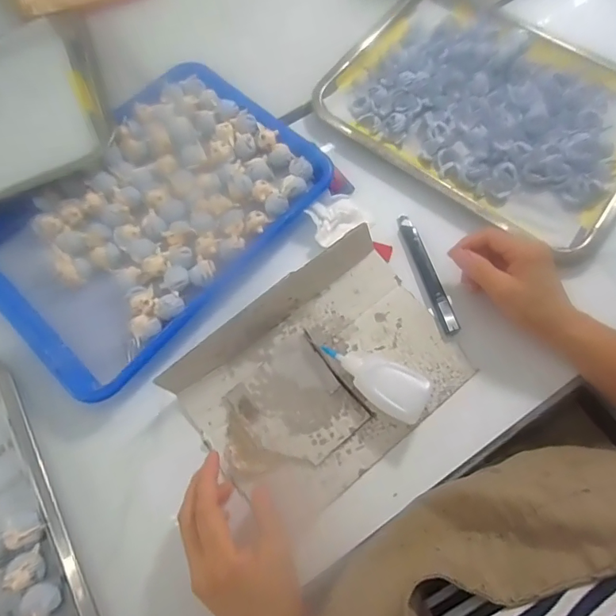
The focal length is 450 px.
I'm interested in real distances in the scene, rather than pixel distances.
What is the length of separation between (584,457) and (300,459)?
8.79 inches

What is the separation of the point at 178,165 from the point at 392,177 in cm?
23.2

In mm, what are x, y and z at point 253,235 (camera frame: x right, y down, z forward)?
(-54, -75, 454)

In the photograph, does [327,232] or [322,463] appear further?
[327,232]

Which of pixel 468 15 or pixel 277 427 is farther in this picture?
pixel 468 15

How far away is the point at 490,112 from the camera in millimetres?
477

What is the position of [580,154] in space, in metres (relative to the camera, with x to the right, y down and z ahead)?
(0.288, -0.162, 0.438)

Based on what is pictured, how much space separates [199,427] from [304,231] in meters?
0.210

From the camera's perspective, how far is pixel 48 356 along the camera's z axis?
0.453m

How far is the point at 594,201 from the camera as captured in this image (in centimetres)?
43.1

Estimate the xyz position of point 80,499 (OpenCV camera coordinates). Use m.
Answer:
(-0.189, 0.158, 0.411)

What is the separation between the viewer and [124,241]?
46.9 centimetres

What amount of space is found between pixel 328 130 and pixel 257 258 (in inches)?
7.09

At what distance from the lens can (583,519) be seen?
0.755 ft

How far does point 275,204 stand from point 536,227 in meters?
0.280

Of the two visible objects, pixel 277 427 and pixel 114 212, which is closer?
pixel 277 427

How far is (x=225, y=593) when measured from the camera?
0.359 m

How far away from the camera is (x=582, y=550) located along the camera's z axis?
221 millimetres

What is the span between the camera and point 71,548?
1.315ft

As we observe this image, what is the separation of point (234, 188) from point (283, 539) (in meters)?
0.329

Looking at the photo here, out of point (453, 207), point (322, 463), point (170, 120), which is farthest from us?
point (170, 120)

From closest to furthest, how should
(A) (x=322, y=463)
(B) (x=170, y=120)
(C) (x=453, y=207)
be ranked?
(A) (x=322, y=463)
(C) (x=453, y=207)
(B) (x=170, y=120)

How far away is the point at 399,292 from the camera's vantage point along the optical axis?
443 millimetres
